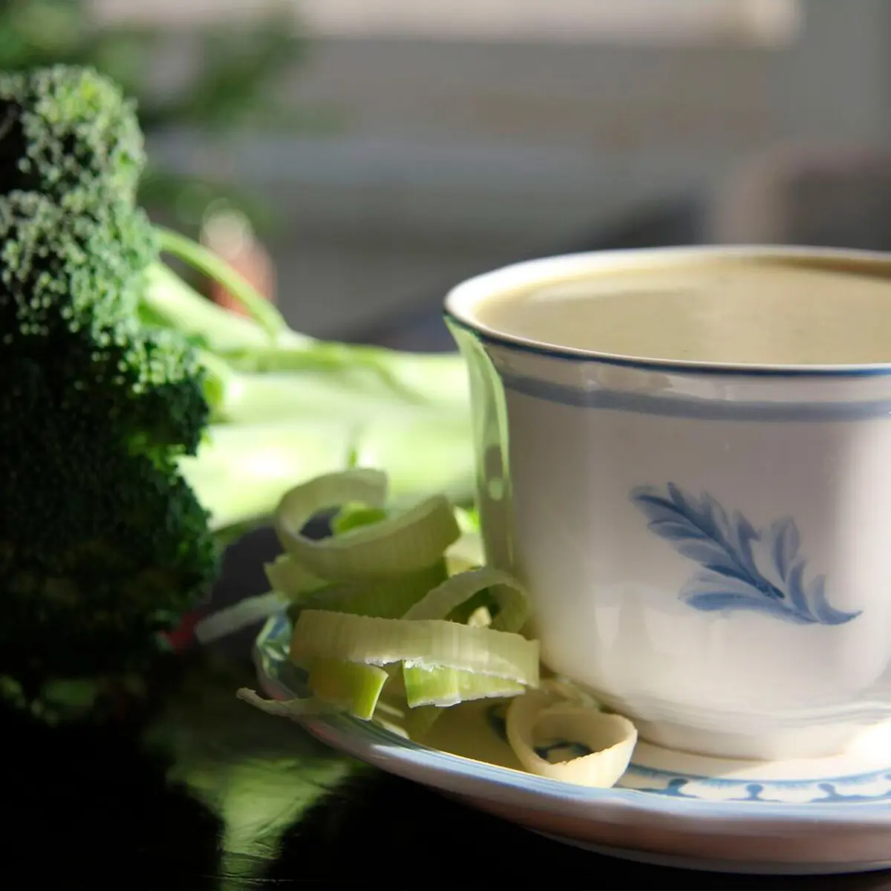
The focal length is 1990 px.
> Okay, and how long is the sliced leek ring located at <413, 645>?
About 32 mm
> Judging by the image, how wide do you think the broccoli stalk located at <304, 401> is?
About 36 mm
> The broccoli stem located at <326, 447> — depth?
About 338 mm
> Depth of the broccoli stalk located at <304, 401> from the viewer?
About 353 mm
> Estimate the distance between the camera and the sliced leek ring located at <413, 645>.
About 256 mm
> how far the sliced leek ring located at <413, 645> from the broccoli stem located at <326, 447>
About 88 mm
